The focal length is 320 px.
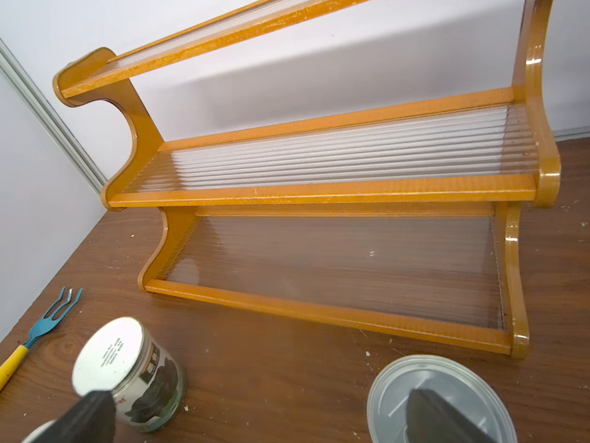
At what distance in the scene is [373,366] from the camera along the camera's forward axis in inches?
13.79

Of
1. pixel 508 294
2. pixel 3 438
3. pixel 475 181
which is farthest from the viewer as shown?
pixel 3 438

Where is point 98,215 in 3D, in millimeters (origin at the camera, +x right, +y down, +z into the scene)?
(-543, -16, 797)

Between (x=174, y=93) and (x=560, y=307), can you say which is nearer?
(x=560, y=307)

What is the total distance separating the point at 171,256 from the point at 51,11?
1.571ft

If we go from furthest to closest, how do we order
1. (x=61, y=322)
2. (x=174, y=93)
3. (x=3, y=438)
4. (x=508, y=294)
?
(x=174, y=93), (x=61, y=322), (x=3, y=438), (x=508, y=294)

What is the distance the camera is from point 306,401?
33.8 centimetres

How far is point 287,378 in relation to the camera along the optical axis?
14.19 inches

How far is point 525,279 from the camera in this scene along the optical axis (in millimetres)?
378

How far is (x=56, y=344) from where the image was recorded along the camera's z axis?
1.533ft

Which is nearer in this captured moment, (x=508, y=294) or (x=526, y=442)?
(x=526, y=442)

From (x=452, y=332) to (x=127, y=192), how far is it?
1.388 feet

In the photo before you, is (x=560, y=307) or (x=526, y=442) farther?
(x=560, y=307)

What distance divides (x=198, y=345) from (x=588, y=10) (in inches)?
23.68

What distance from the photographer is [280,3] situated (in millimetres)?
278

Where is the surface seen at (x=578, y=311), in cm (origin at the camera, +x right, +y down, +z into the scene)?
(26.4, 8.1, 34.5)

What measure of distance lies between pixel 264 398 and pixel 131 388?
0.144 m

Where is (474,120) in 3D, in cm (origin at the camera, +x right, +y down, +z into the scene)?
(16.4, -8.8, 33.0)

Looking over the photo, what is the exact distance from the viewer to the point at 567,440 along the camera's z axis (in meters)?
0.277

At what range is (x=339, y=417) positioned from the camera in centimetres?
32.1

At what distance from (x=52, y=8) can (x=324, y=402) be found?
741 mm

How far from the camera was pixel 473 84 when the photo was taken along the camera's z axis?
0.495 m

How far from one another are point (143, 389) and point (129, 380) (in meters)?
0.021
